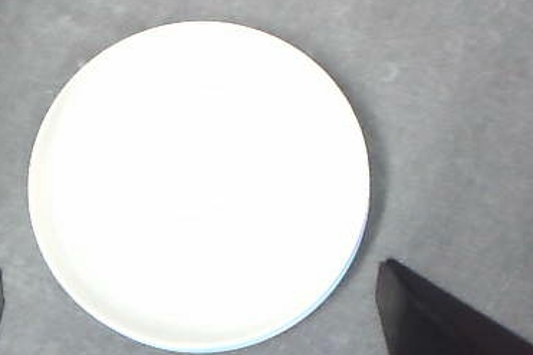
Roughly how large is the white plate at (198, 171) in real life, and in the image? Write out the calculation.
Physical span ≈ 20.5 cm
Edge pixels: (29, 186), (368, 186)
Span in pixels = 368 − 29 = 339 px
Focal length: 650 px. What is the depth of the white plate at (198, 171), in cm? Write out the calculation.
Depth = focal length × physical span ÷ span in pixels = 650 × 20.5 ÷ 339 = 39.3 cm
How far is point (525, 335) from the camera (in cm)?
35.6
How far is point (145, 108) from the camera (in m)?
0.431
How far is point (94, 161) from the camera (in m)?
0.419
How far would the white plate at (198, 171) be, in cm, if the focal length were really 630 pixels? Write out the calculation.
Depth = focal length × physical span ÷ span in pixels = 630 × 20.5 ÷ 339 = 38.1 cm
